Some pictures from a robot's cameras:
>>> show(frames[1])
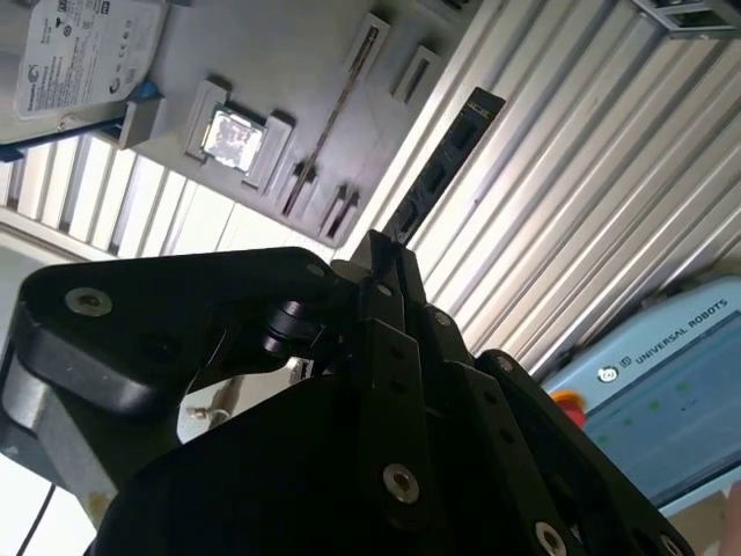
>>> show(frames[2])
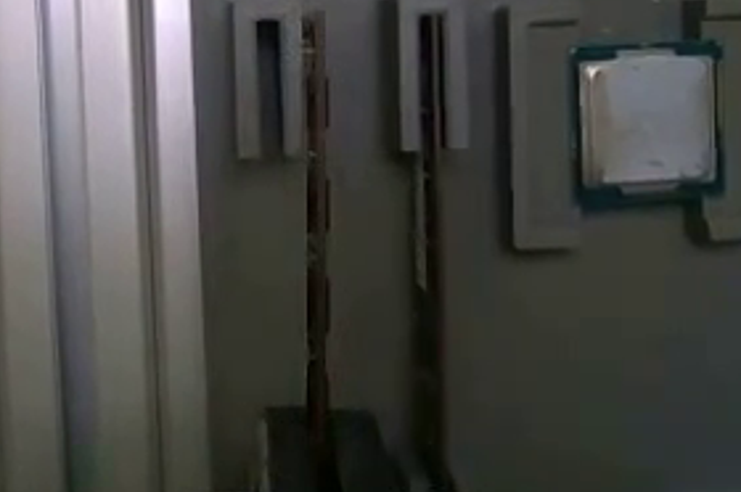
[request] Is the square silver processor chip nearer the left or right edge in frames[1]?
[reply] left
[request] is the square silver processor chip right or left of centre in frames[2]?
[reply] right
